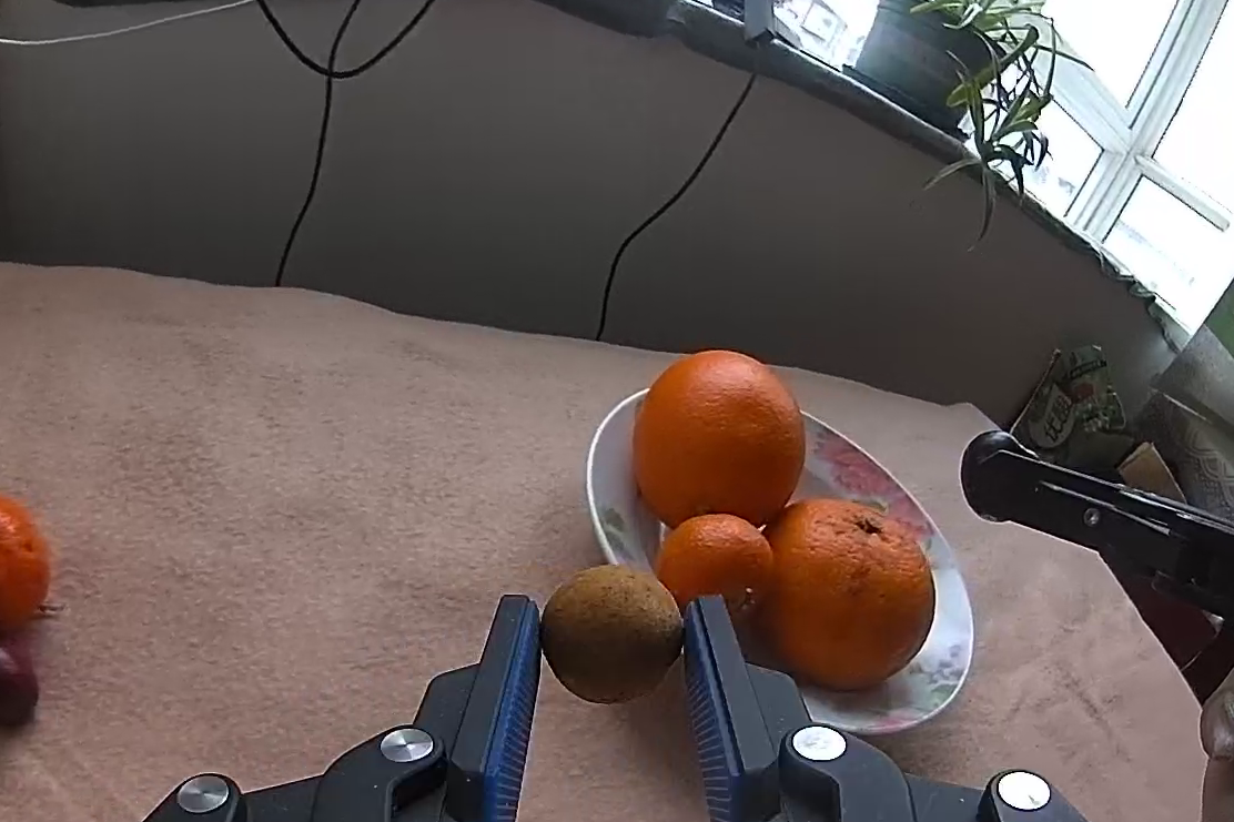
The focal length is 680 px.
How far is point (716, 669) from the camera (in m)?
0.098
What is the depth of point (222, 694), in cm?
15.5
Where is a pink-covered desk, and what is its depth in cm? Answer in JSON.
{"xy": [205, 414], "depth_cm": 22.3}
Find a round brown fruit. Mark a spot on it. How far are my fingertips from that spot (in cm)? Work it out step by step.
Where the fingertips would meet: pixel (611, 618), depth ≈ 13.1 cm
Round brown fruit: pixel (613, 632), depth ≈ 11.9 cm
Forward = object depth - fingertip depth = 11.9 - 13.1 = -1.2 cm
Right of the fingertips ≈ 0.0 cm
Down from the fingertips ≈ 0.0 cm
Distance = √(forward² + right² + down²) = √((-1.2)² + 0.0² + 0.0²) = 1.2 cm
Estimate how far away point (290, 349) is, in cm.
26.7
